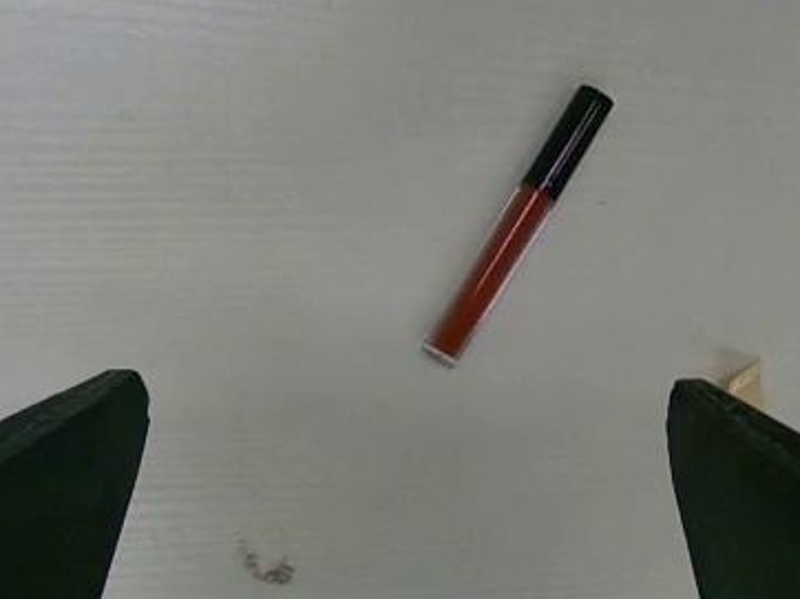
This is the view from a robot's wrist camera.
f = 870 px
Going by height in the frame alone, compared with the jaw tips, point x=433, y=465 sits lower.
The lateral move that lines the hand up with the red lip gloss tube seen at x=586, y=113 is 55 mm right.
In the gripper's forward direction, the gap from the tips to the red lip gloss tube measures 144 mm.
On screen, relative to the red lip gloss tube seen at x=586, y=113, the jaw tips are lower.
